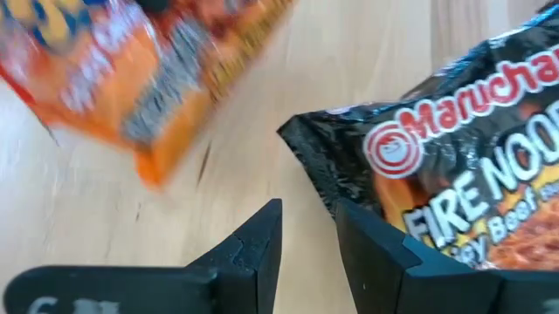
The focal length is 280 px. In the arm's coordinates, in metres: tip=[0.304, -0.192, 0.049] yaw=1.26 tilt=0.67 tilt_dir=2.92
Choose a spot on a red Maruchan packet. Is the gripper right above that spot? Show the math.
Red Maruchan packet: at (441, 157)
Spot straight below the gripper: (307, 224)
Offset right in the image ≈ 0.056 m
Offset up in the image ≈ 0.021 m
Image right, in the arm's axes = (cos(yaw), sin(yaw)) = (cos(1.26), sin(1.26)) = (0.306, 0.952)
Image up, in the arm's axes = (-sin(yaw), cos(yaw)) = (-0.952, 0.306)
Move = offset right · image right + offset up · image up = 0.056 · (0.306, 0.952) + 0.021 · (-0.952, 0.306) = (-0.003, 0.060) m
Goal = tip + move = (0.304, -0.192) + (-0.003, 0.060) = (0.301, -0.132) m
Distance to move = √((-0.003)² + 0.060²) = 0.060 m
Lined up (within 0.02 m)? 0.060 ≥ 0.02, so no
